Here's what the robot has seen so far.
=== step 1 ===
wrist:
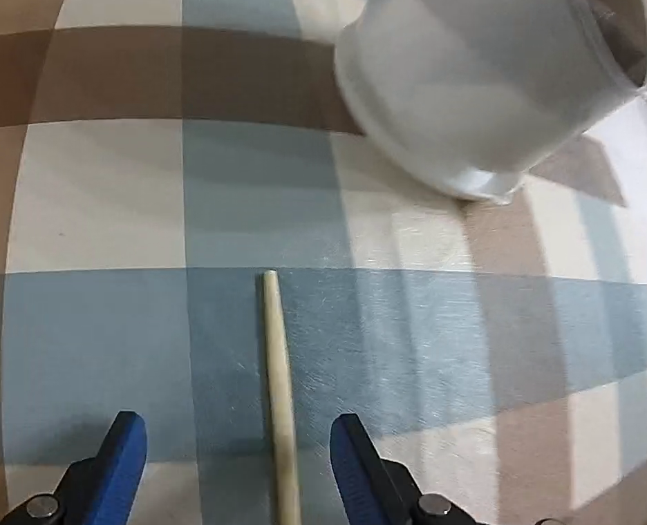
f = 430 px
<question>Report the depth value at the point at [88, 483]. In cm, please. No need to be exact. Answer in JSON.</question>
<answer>{"result_cm": 7}</answer>
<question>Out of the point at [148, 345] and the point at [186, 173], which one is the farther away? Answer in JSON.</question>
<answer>{"result": "point at [186, 173]"}</answer>
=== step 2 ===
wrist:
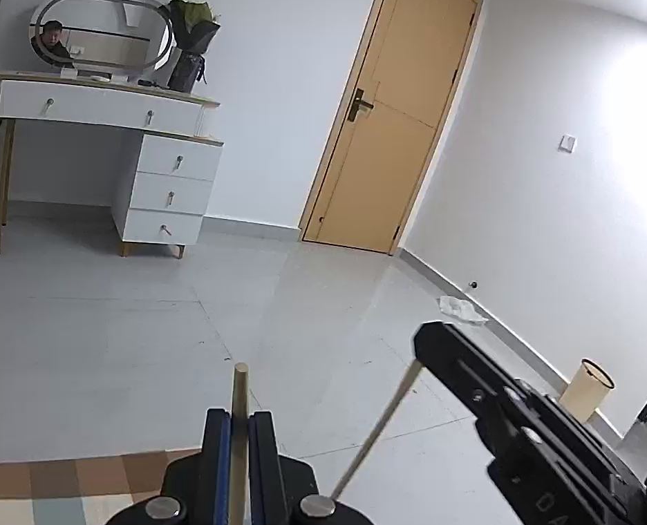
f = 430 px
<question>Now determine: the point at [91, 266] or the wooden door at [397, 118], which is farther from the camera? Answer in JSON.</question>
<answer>{"result": "wooden door at [397, 118]"}</answer>
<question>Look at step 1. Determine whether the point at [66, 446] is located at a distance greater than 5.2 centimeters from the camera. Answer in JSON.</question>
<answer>{"result": true}</answer>
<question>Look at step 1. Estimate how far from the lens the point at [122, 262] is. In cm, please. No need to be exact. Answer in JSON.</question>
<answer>{"result_cm": 11}</answer>
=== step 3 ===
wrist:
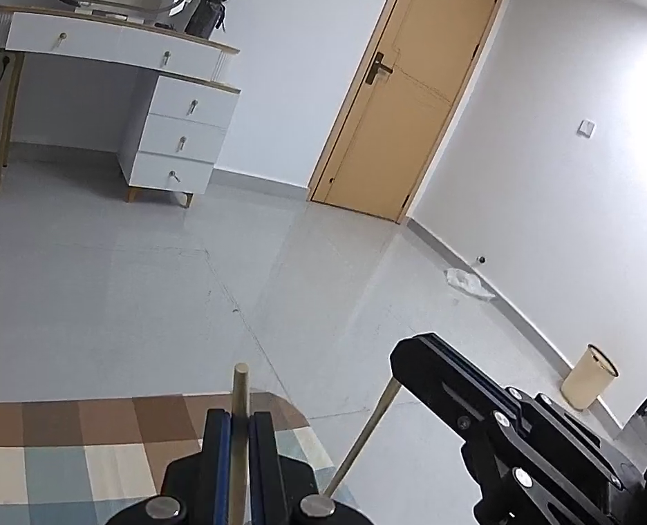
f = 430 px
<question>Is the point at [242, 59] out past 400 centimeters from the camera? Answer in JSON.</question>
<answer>{"result": false}</answer>
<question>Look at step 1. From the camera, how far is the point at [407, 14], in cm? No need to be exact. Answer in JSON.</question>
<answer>{"result_cm": 13}</answer>
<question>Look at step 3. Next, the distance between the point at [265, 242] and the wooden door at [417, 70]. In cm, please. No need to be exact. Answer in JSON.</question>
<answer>{"result_cm": 158}</answer>
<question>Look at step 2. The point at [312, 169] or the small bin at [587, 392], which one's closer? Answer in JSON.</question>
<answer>{"result": "small bin at [587, 392]"}</answer>
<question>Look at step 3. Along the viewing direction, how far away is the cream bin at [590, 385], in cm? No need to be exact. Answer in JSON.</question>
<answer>{"result_cm": 180}</answer>
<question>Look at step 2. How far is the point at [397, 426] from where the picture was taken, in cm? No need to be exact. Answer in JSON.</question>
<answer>{"result_cm": 131}</answer>
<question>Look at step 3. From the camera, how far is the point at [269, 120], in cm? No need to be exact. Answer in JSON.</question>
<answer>{"result_cm": 218}</answer>
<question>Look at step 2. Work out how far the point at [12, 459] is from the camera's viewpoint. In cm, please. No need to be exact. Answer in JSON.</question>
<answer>{"result_cm": 65}</answer>
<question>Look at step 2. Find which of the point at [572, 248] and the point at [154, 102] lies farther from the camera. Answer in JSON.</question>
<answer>{"result": "point at [572, 248]"}</answer>
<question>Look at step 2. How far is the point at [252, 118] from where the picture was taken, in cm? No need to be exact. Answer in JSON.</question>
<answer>{"result_cm": 213}</answer>
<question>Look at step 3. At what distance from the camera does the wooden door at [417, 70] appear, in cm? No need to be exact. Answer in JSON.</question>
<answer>{"result_cm": 247}</answer>
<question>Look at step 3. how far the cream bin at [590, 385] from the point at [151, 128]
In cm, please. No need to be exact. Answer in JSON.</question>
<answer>{"result_cm": 230}</answer>
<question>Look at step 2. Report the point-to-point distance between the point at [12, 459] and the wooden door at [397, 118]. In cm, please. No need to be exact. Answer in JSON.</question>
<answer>{"result_cm": 267}</answer>
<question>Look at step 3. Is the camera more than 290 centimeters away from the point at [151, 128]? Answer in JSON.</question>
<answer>{"result": false}</answer>
